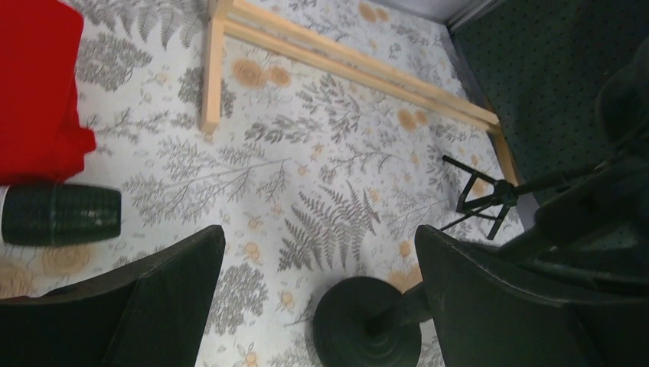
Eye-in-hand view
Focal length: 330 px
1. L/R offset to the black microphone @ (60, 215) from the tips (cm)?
left: 16.8 cm
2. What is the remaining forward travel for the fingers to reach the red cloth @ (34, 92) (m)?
around 0.113 m
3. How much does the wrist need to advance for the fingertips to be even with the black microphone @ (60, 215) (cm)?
around 3.9 cm
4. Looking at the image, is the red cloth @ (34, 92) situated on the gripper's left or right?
left
